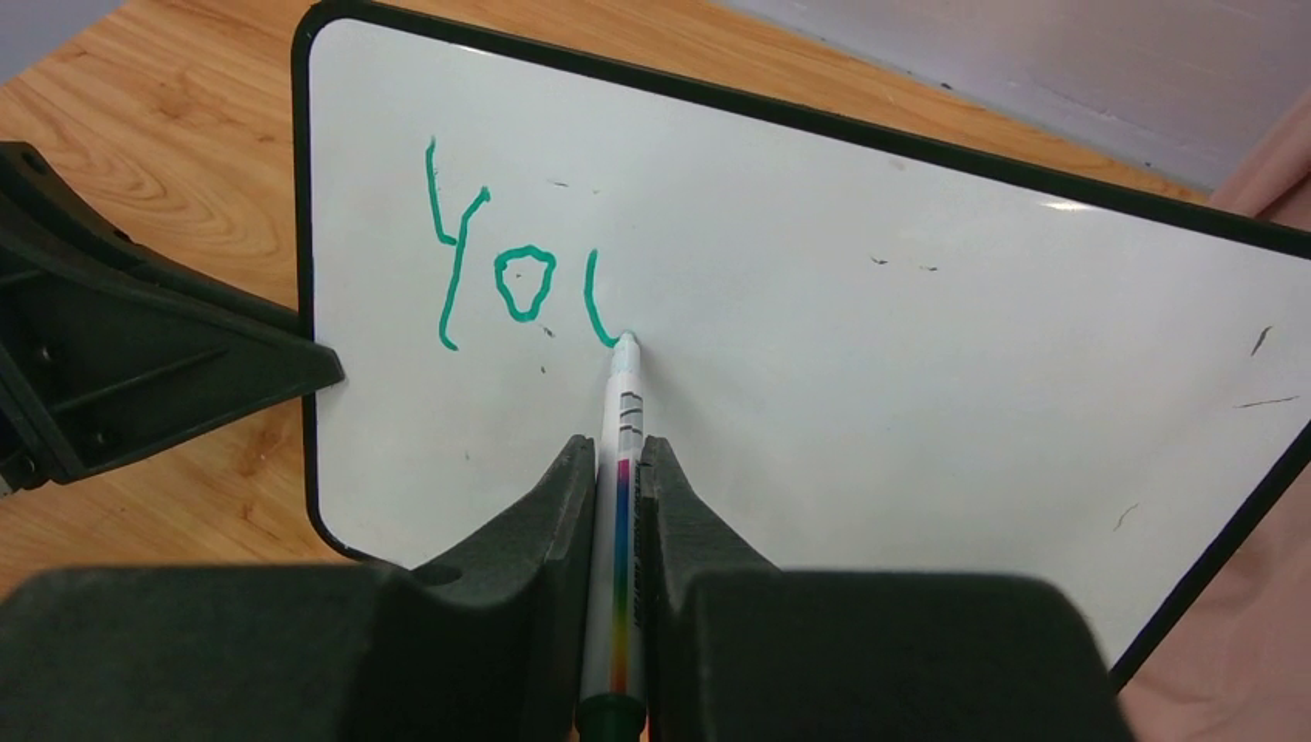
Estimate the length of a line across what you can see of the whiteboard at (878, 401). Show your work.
Actual span: about 28.4 cm
Opposite edges: (302, 266), (1253, 489)
Apparent span = sqrt((1253 - 302)^2 + (489 - 266)^2) = 977 px
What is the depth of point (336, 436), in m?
0.25
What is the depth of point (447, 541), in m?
0.26
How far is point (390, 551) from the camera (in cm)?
27.1
